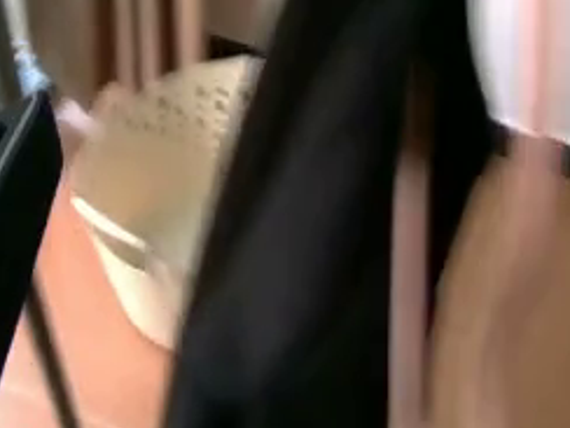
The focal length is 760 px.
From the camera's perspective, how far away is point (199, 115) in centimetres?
132.4

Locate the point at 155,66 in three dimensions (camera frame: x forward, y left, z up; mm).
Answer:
(1484, 259, 296)

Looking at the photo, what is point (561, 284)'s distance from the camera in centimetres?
145.5

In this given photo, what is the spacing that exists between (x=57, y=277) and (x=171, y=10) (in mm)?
540

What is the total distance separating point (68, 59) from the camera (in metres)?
1.448

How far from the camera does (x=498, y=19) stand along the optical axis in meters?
1.362

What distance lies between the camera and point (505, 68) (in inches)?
55.39

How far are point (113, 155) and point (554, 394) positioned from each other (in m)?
0.853

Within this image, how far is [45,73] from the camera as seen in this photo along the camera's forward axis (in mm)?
1492

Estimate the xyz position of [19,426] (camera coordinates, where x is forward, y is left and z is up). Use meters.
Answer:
(1.194, 0.411, -0.327)

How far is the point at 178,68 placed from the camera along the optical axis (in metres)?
1.511

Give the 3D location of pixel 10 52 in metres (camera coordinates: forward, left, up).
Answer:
(1.239, 0.459, 0.271)

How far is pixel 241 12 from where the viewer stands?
150.6 centimetres

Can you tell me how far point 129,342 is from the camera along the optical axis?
1.317 metres
